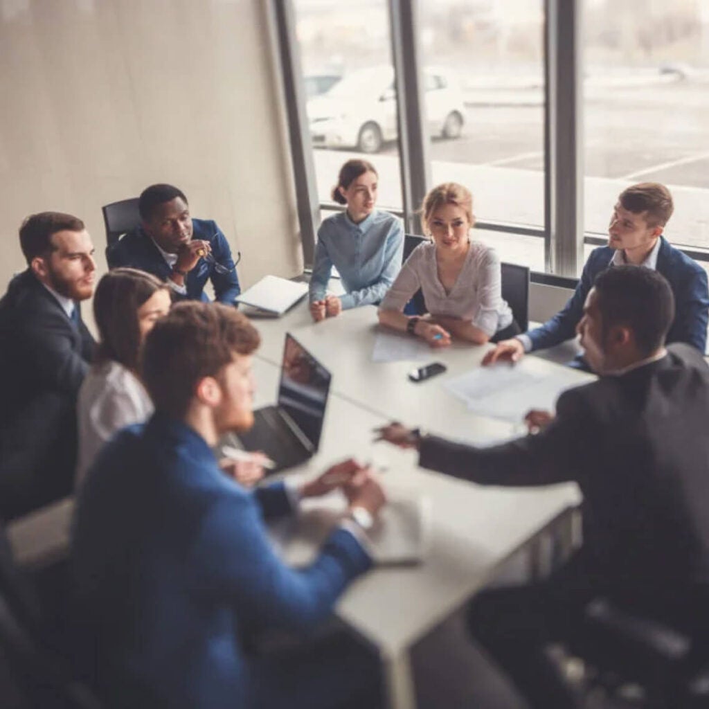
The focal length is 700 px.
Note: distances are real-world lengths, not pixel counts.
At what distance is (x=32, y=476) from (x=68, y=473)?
0.10 meters

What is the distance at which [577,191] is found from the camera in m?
3.94

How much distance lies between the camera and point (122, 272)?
2033mm

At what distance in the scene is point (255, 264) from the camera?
552cm

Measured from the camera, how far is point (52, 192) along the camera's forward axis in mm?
4469

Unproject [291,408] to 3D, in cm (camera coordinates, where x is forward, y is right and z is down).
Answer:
(209, -19, 16)

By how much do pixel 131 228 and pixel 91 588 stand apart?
9.67ft

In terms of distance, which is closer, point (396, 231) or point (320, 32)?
point (396, 231)

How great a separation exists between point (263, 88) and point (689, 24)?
2942 millimetres

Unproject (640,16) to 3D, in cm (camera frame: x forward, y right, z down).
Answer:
(357, 145, -171)

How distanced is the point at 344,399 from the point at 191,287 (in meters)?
1.55

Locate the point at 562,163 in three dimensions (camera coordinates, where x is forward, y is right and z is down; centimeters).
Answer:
(392, 116, -107)

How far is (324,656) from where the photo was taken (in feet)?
4.35

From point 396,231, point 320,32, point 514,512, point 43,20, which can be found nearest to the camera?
point 514,512

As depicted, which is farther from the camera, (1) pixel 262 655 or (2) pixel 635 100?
(2) pixel 635 100

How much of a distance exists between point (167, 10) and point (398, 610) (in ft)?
14.8

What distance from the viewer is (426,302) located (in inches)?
116

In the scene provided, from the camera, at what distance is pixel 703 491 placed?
147 cm

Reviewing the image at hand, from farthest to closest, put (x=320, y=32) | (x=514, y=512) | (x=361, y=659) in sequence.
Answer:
(x=320, y=32), (x=514, y=512), (x=361, y=659)

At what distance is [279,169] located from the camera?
5.46m

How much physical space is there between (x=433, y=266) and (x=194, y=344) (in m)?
1.68

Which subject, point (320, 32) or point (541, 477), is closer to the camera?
point (541, 477)

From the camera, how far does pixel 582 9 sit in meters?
3.61
